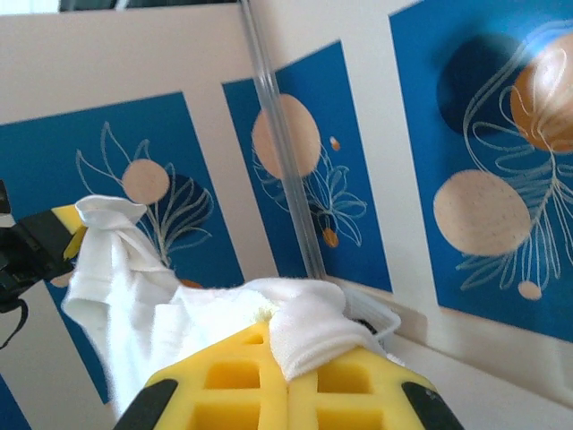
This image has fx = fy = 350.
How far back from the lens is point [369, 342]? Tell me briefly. Point [369, 342] has a depth from the camera of 77 millimetres.
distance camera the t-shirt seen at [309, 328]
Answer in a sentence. The t-shirt seen at [309, 328] lies at roughly 73 millimetres from the camera.
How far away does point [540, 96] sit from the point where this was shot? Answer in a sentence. Relative to the camera, point [540, 96] sits at a depth of 506 millimetres.
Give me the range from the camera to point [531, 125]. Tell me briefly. The camera depth at point [531, 125] is 528 millimetres.
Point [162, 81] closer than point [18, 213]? nope
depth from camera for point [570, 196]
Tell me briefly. The distance between the lens and point [570, 196] is 521 millimetres.
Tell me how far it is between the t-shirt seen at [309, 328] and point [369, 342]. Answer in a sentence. Measured in 3D, the distance from the t-shirt seen at [309, 328] to point [369, 342] is 15 millimetres.
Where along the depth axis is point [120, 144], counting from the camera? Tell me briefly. The camera depth at point [120, 144] is 760 millimetres.
